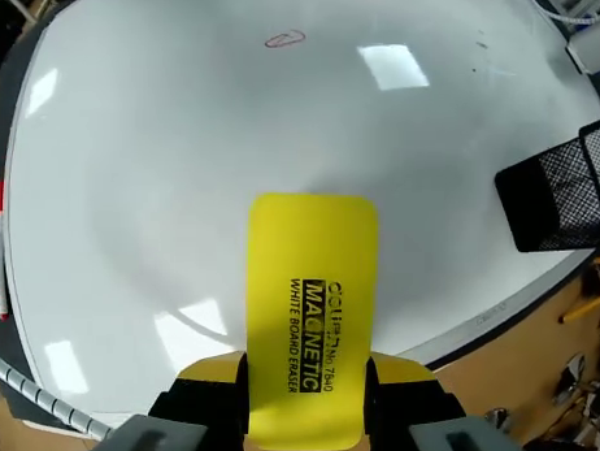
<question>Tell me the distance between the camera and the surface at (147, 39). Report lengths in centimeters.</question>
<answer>19.4 cm</answer>
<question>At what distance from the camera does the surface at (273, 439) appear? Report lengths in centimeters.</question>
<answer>8.0 cm</answer>
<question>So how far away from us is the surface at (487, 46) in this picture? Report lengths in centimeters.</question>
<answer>20.2 cm</answer>
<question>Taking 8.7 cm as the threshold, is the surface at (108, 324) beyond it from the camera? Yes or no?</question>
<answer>Yes</answer>
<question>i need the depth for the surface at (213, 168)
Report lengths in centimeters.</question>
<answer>17.7 cm</answer>
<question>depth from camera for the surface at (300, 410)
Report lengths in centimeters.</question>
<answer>8.2 cm</answer>
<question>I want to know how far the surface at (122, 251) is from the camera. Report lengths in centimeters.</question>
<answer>16.9 cm</answer>
